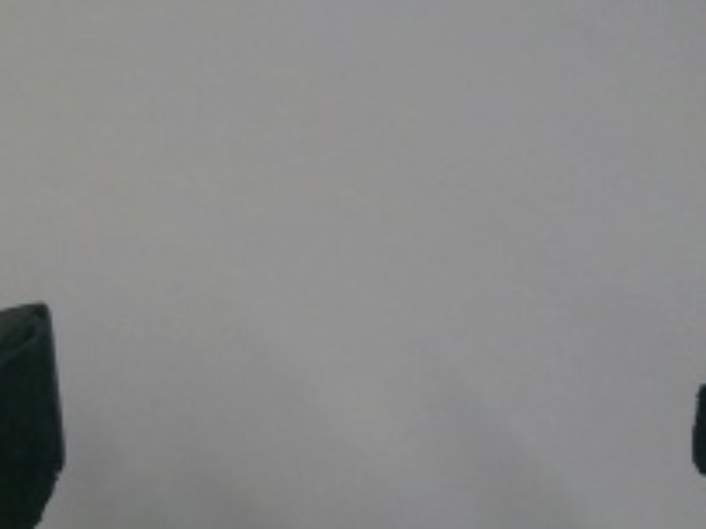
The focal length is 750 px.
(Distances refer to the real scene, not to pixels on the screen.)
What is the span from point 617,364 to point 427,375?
54 mm

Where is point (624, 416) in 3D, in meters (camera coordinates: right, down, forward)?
(0.064, 0.036, 0.178)

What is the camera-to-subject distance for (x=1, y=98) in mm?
184

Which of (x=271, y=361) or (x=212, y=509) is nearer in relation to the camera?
(x=212, y=509)

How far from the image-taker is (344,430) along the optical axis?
151mm

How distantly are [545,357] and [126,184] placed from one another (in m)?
0.109

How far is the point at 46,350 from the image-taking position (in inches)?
3.42

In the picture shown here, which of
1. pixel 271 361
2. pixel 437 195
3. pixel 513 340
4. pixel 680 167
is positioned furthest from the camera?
pixel 680 167

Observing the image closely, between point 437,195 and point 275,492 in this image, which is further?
point 437,195

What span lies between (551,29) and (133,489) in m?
0.258

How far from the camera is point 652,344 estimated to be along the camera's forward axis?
199 mm

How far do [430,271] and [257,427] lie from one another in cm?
6.7

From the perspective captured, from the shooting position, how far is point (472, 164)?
22.9 cm

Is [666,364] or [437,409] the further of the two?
[666,364]

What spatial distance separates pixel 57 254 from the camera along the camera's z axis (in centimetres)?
15.8

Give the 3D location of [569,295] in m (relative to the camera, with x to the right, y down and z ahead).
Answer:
(0.057, 0.008, 0.202)

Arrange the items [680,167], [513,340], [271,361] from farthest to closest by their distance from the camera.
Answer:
[680,167] → [513,340] → [271,361]

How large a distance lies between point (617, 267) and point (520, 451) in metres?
0.078

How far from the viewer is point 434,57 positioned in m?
0.267

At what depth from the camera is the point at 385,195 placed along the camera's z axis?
20.7 cm

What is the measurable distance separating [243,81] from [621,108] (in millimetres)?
144

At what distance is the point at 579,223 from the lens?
0.742 feet

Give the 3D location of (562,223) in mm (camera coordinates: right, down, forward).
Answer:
(61, -12, 224)
